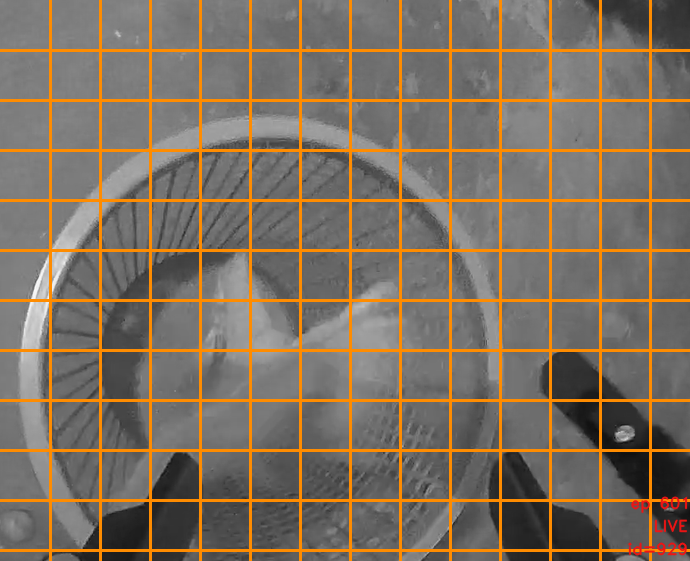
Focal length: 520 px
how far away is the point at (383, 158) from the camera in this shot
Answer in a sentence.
The point at (383, 158) has a depth from the camera of 26.3 centimetres.
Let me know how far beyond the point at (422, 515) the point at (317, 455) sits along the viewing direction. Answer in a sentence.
From the camera, the point at (317, 455) is more distant than the point at (422, 515) by 7.3 centimetres.
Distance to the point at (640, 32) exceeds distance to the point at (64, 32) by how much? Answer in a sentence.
Seen from the camera, the point at (640, 32) lies further off than the point at (64, 32) by about 45.2 centimetres.
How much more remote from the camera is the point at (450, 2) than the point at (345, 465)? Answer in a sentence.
The front-to-back separation from the point at (345, 465) back to the point at (450, 2) is 24.8 centimetres.
